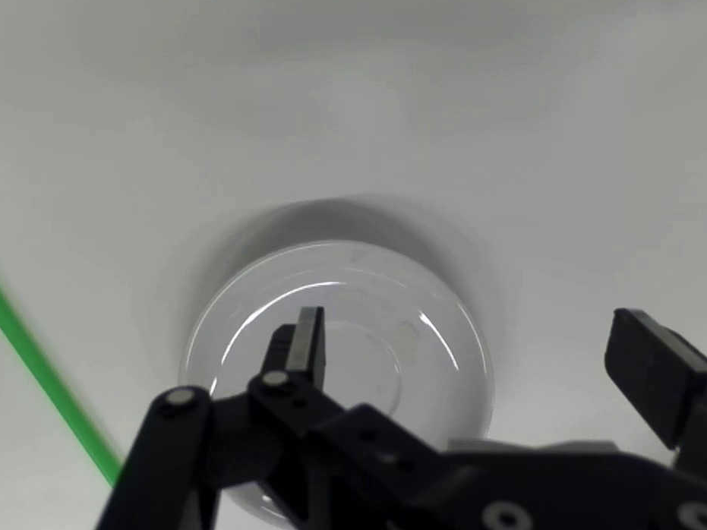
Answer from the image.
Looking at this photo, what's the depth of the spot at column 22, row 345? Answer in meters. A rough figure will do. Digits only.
0.26
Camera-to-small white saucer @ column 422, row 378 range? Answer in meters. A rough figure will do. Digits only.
0.26
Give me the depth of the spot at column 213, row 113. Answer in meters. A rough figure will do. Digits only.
0.24
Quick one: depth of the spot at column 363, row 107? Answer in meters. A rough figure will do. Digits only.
0.23
